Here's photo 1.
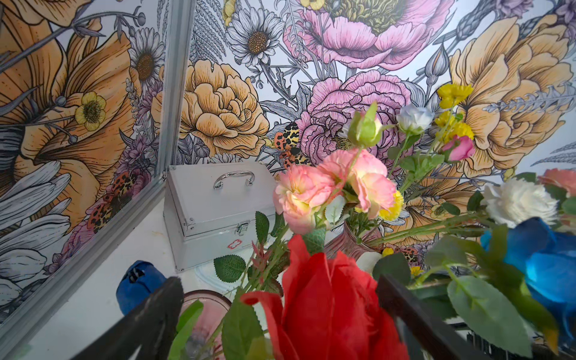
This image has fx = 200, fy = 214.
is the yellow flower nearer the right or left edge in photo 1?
left
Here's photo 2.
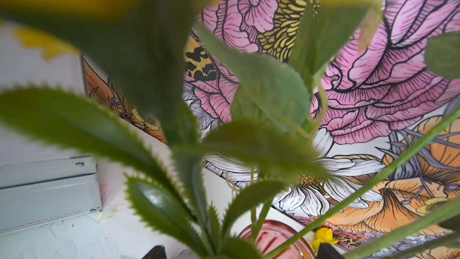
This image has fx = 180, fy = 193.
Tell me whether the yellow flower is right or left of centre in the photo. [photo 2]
right
